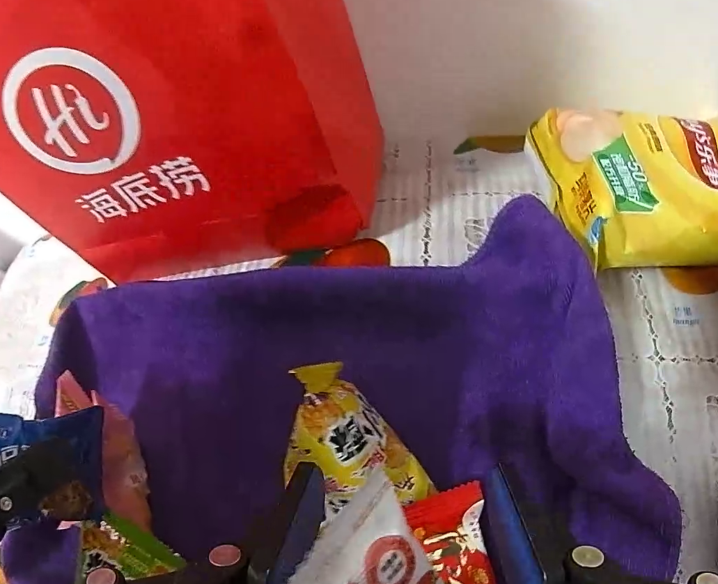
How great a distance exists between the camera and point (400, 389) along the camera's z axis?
0.19m

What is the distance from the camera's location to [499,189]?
0.863 ft

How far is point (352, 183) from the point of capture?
22.6 centimetres

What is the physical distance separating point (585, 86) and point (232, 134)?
230 millimetres

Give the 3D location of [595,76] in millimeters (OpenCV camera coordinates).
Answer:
(153, -157, 235)

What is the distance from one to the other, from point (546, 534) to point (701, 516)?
13.1cm

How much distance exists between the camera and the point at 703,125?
18.4cm

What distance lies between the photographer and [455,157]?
11.27 inches

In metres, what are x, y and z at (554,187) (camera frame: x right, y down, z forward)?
(0.106, -0.061, 0.216)

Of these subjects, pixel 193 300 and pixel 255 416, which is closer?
pixel 255 416

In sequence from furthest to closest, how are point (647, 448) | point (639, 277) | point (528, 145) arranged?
point (528, 145) → point (639, 277) → point (647, 448)

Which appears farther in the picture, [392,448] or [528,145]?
[528,145]

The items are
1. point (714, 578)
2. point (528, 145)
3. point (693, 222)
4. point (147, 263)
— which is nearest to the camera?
point (714, 578)

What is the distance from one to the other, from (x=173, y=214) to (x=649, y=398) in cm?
26.9

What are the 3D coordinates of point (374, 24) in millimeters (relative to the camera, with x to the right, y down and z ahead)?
(4, -173, 235)

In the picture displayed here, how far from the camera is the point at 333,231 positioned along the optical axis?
0.25 m

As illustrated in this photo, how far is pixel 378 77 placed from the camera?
269mm

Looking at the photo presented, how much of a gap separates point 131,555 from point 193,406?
0.09 meters

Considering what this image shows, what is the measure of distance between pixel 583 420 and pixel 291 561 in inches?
4.65

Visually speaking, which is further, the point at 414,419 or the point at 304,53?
the point at 414,419

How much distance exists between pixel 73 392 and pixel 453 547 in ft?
0.70

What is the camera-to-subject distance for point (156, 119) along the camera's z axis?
0.17m

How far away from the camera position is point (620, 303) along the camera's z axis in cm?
19.5
